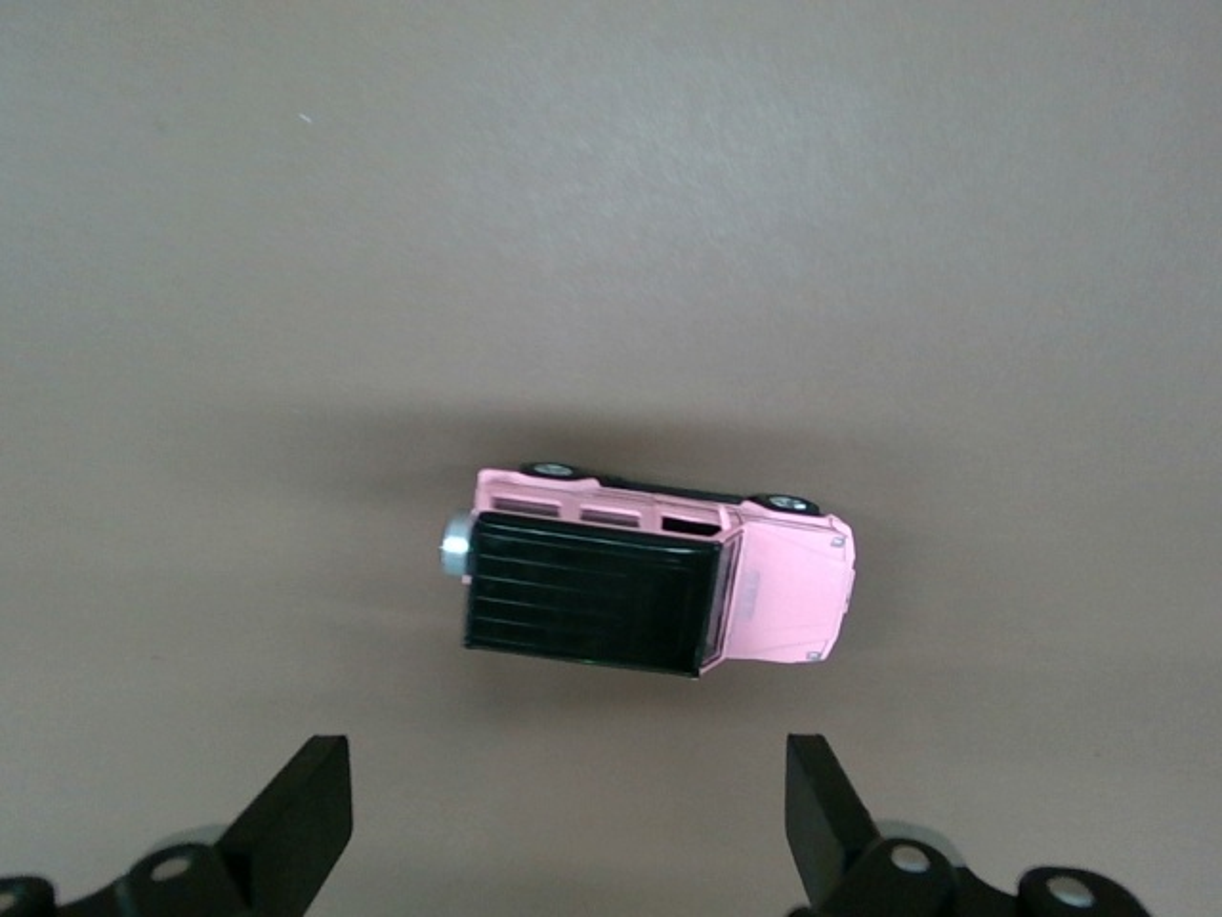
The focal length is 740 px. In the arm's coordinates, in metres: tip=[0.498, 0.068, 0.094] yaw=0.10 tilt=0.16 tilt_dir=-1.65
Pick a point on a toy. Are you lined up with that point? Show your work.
Toy: pixel (650, 591)
Spot straight below the gripper: (586, 636)
Gap right in the image ≈ 0.019 m
Gap up in the image ≈ 0.014 m
Image right, in the arm's axes = (cos(yaw), sin(yaw)) = (cos(0.10), sin(0.10)) = (0.995, 0.100)
Image up, in the arm's axes = (-sin(yaw), cos(yaw)) = (-0.100, 0.995)
Move = gap right × image right + gap up × image up = 0.019 × (0.995, 0.100) + 0.014 × (-0.100, 0.995) = (0.018, 0.016) m
Goal = tip + move = (0.498, 0.068) + (0.018, 0.016) = (0.516, 0.084) m
Distance to move = √(0.018² + 0.016²) = 0.024 m
Lined up (within 0.02 m)? 0.024 ≥ 0.02, so no
